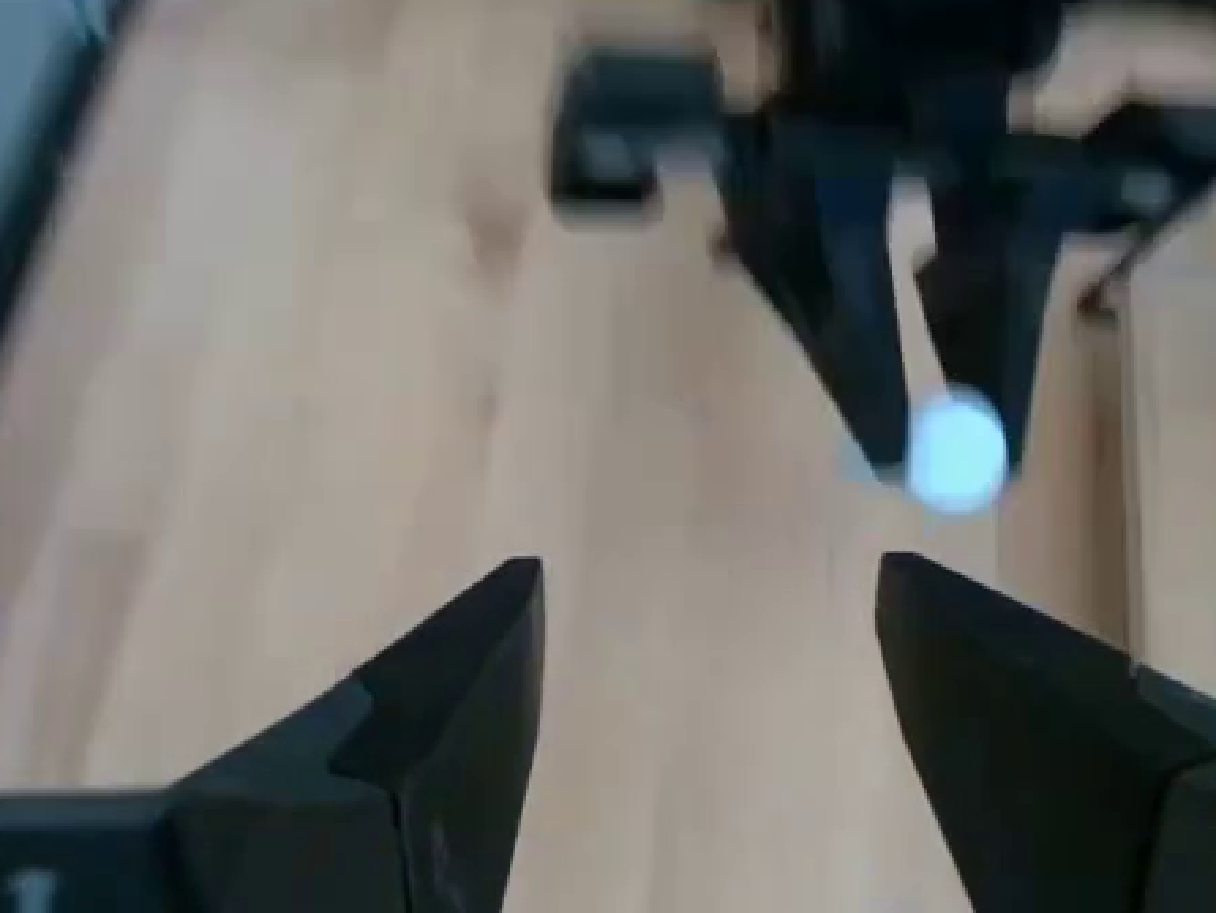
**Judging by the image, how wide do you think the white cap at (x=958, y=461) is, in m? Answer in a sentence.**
The width across the white cap at (x=958, y=461) works out to 0.023 meters.

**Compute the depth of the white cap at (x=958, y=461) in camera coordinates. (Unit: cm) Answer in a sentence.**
From where the picture was taken, the white cap at (x=958, y=461) is about 21.0 centimeters away.

